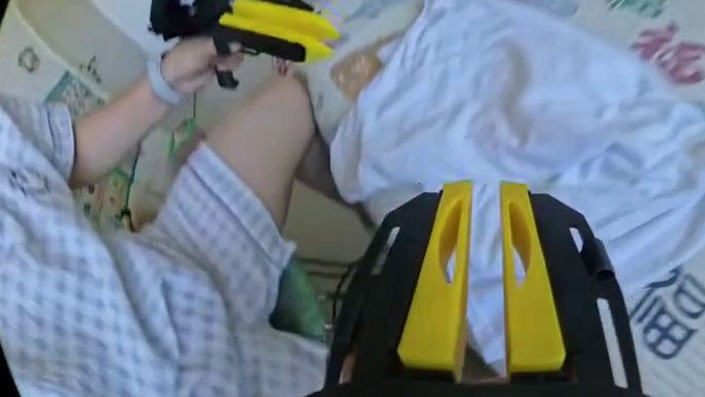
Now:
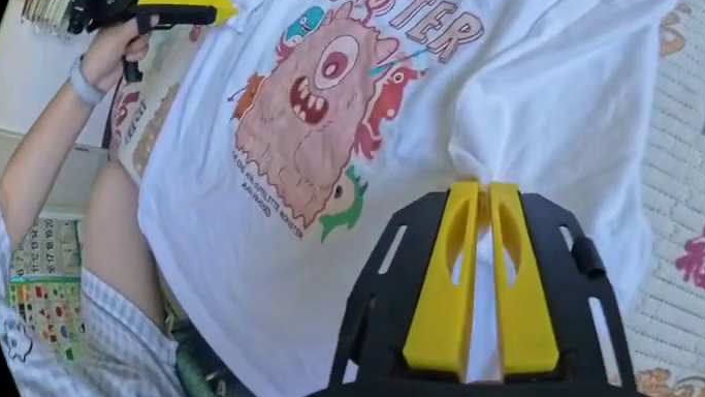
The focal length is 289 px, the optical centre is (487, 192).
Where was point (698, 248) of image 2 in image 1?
out of view
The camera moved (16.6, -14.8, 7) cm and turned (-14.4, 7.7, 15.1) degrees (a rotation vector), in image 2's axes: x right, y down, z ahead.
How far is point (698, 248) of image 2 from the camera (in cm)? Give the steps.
Same point in image 1: out of view, so can't triangulate
Estimated depth ~ 15.0 cm
